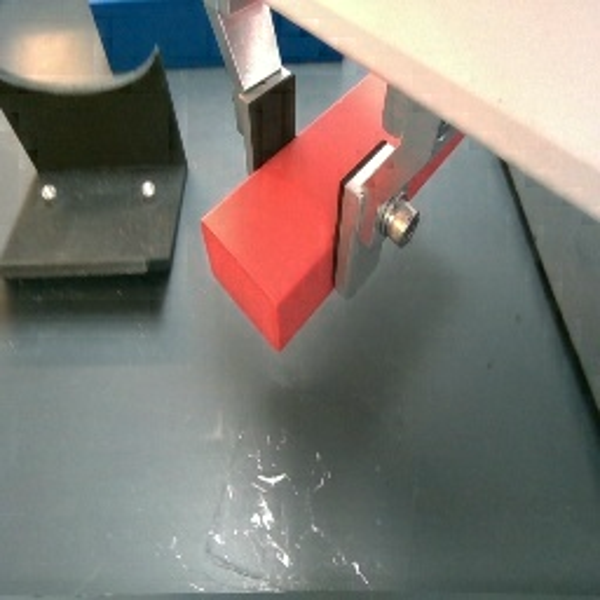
How much distance separates the camera from the surface at <348, 554>? Tell me briefly.
=> The depth at the surface at <348, 554> is 17.6 cm.
Between the surface at <216, 83> and the surface at <542, 502>, which is further from where the shot was taken? Answer in a sentence.
=> Comparing the surface at <542, 502> with the surface at <216, 83>, the object at greater depth is the surface at <216, 83>.
what is distance of the surface at <406, 301> to the camera
Answer in a sentence.
=> By my estimate, the surface at <406, 301> is 23.6 cm from the camera.
